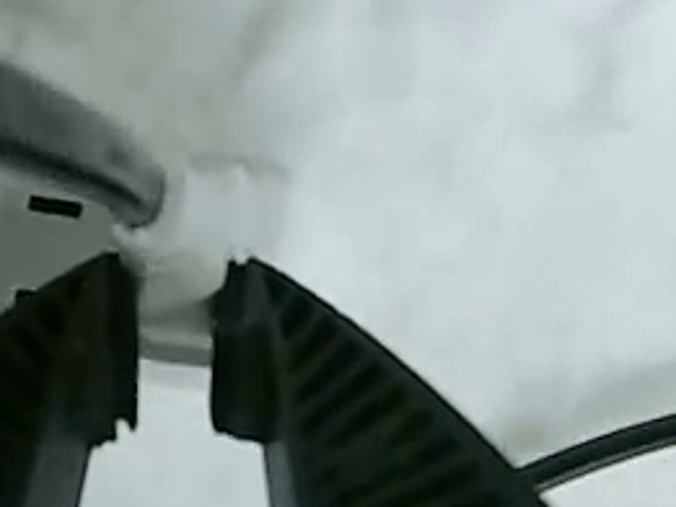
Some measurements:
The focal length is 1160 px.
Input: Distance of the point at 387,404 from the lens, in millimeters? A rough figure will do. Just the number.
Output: 115
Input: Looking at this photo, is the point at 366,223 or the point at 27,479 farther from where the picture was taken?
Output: point at 366,223
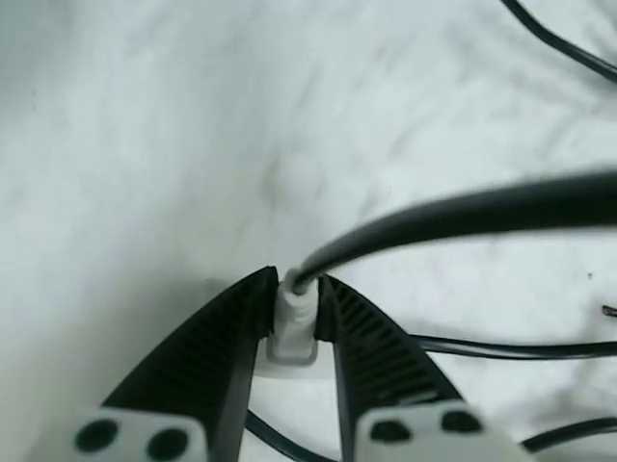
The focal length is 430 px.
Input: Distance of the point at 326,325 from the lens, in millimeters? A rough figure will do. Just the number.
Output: 123
